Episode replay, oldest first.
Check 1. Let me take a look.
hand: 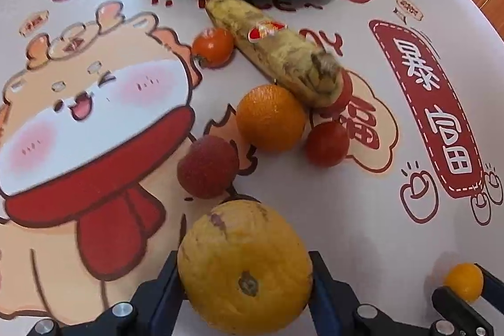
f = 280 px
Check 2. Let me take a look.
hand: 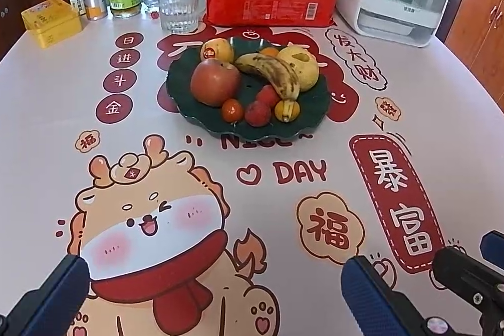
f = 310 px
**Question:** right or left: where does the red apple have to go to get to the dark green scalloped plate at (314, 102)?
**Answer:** right

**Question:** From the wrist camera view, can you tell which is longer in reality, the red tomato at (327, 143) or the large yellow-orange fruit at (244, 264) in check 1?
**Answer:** large yellow-orange fruit

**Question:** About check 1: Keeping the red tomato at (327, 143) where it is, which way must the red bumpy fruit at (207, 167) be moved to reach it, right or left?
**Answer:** right

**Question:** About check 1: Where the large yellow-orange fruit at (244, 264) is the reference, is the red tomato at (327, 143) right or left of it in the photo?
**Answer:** right

